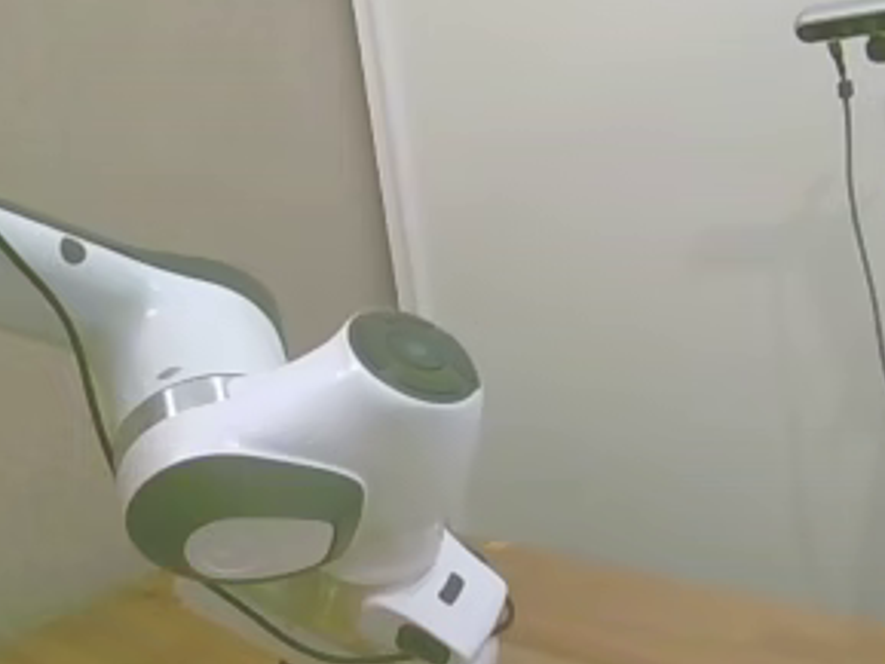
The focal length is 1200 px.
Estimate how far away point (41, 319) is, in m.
0.590
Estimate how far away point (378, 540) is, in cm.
61.5
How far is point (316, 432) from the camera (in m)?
0.559
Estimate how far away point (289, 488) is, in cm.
55.3
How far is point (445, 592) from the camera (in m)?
0.663
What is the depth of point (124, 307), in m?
0.607
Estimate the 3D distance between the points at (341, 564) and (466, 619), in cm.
8.2
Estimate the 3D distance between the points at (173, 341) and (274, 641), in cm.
22.1
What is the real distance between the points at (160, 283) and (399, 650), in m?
0.240
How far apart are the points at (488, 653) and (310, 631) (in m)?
0.106
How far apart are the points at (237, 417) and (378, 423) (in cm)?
6.5
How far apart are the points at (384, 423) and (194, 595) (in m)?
0.233
